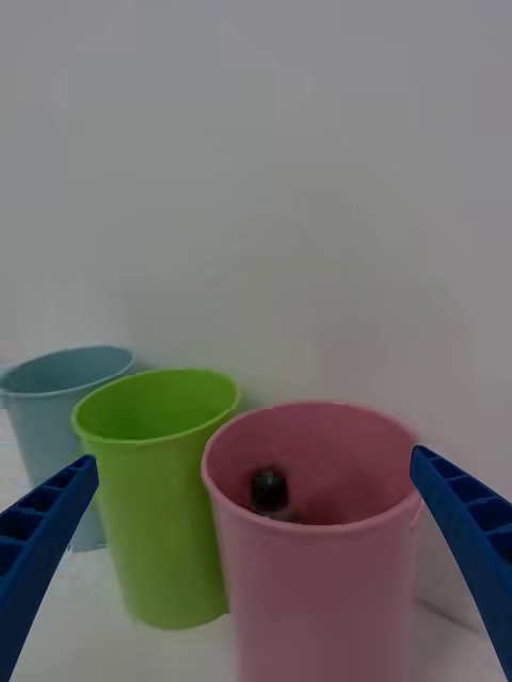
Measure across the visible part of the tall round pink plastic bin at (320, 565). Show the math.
Real span: about 13.4 cm
Edge pixels: (218, 541), (412, 541)
Apparent span = 412 - 218 = 194 px
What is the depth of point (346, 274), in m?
0.373
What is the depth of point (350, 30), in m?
0.320
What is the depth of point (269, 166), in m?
0.389
